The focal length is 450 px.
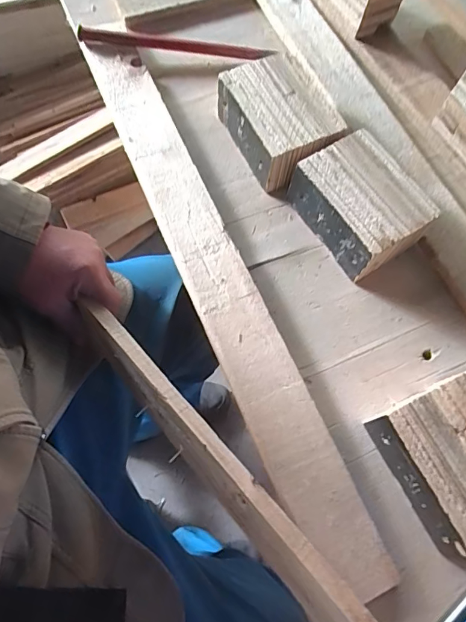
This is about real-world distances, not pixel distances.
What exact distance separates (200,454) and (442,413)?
197 mm

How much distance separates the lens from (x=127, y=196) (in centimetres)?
106.4

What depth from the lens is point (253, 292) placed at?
425mm

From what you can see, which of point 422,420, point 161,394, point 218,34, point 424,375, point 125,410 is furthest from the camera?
point 218,34

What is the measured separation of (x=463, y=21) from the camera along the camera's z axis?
1.495 feet

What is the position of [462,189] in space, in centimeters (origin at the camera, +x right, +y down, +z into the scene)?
(26.7, -14.2, 52.1)

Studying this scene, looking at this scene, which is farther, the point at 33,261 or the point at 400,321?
the point at 400,321

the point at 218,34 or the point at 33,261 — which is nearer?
the point at 33,261

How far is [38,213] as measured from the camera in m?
0.42

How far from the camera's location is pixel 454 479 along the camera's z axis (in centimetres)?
33.5

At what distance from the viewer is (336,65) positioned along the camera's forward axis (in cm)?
55.0

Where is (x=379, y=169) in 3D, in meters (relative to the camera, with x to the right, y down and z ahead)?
(0.144, -0.139, 0.439)

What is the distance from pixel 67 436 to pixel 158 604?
0.18 m

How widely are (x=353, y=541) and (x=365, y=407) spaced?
11.2cm

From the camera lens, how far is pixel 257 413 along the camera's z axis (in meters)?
0.39

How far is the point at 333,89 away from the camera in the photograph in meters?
0.53

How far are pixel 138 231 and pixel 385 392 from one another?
0.82 meters

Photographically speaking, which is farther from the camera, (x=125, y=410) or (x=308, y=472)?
(x=125, y=410)

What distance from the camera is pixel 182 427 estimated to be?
377 mm

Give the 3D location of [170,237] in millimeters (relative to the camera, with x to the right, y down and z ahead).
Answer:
(-63, -73, 443)

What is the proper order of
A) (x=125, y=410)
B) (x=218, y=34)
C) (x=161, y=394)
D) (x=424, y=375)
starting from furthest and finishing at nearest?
(x=218, y=34) → (x=125, y=410) → (x=424, y=375) → (x=161, y=394)

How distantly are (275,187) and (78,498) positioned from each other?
14.18 inches

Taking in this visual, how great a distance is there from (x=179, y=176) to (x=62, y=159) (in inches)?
29.98
